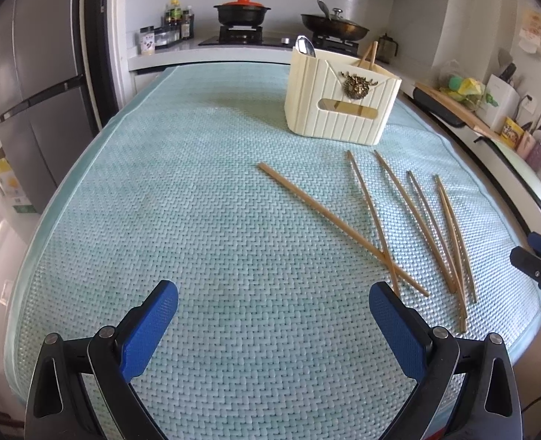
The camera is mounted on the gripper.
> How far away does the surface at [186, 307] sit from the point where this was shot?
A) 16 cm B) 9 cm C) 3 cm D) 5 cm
A)
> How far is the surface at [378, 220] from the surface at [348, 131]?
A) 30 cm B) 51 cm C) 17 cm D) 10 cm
C)
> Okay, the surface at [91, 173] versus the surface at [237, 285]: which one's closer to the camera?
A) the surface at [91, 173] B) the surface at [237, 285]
B)
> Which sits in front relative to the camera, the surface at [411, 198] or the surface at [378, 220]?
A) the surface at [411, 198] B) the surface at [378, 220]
B)
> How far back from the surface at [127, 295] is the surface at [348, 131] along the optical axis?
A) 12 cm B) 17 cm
B)
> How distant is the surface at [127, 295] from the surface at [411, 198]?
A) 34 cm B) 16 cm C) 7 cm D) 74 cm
A)
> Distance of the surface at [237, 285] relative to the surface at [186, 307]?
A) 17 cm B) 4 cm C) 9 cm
B)
